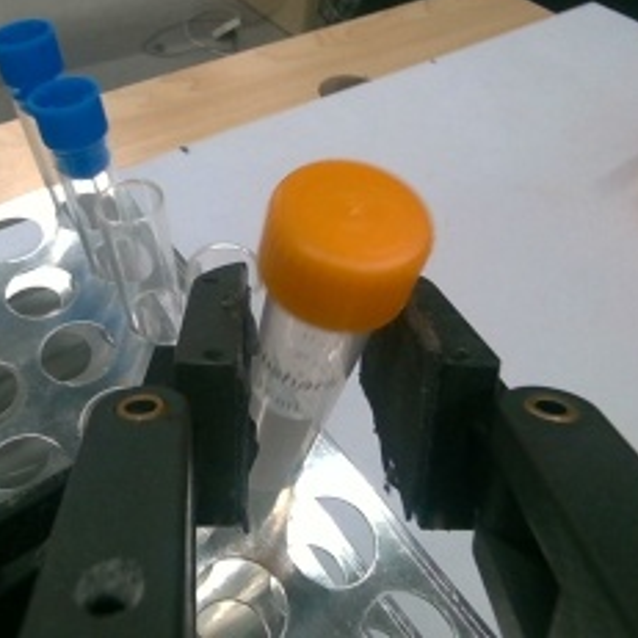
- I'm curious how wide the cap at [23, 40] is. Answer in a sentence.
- I'd estimate 1.5 cm.
